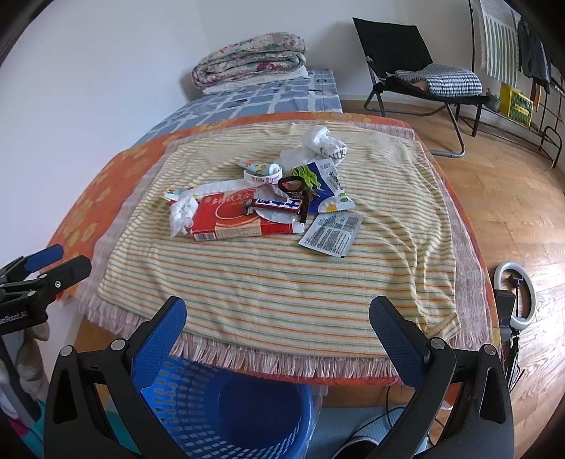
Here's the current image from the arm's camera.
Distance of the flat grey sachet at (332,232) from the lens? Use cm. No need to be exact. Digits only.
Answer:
26
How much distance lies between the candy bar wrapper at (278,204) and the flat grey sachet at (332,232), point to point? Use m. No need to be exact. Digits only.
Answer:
0.07
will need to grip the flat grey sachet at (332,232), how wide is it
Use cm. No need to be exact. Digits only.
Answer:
6
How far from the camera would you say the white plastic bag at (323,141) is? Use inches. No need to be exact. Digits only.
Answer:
12
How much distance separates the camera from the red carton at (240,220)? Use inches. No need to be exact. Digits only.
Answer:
11
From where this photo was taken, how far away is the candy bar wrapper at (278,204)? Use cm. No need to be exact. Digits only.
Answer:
26
